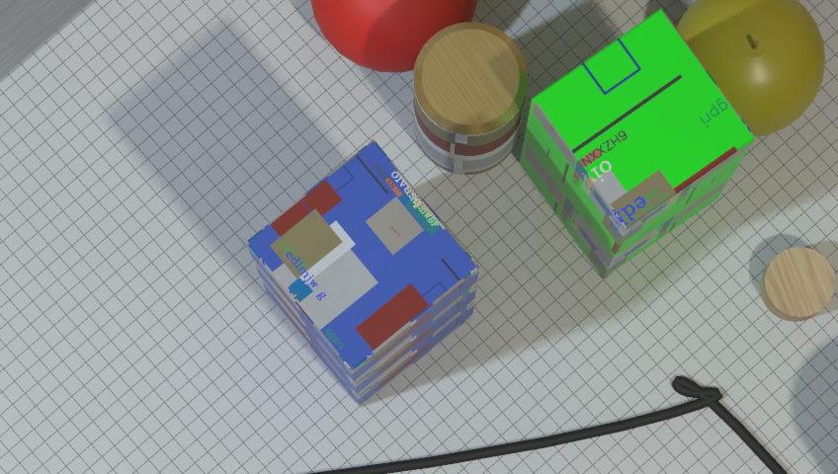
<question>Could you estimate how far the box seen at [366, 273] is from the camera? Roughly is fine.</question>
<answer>144 centimeters.</answer>
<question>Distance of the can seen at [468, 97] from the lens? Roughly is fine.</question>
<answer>152 centimeters.</answer>
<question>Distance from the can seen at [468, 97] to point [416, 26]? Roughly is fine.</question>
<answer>8 centimeters.</answer>
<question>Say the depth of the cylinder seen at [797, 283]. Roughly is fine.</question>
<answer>162 centimeters.</answer>
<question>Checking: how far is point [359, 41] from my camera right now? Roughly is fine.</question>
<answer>160 centimeters.</answer>
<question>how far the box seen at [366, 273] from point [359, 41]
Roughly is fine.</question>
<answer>20 centimeters.</answer>
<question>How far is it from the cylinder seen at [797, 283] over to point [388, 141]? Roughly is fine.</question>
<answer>22 centimeters.</answer>
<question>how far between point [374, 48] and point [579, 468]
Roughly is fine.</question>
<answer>23 centimeters.</answer>
